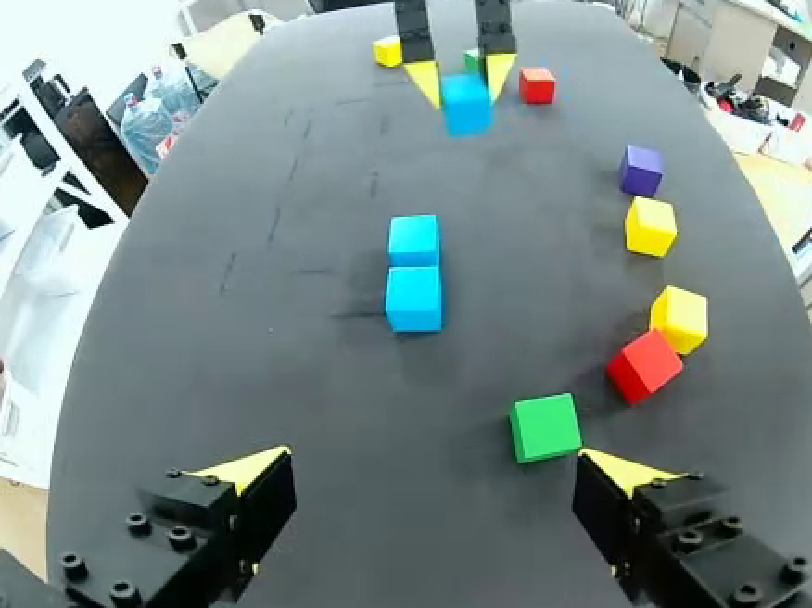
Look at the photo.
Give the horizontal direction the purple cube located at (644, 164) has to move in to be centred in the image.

left

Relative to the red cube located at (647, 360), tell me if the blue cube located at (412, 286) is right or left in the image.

left

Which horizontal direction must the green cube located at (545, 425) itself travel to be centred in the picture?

left

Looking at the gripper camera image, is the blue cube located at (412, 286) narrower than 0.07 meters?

yes

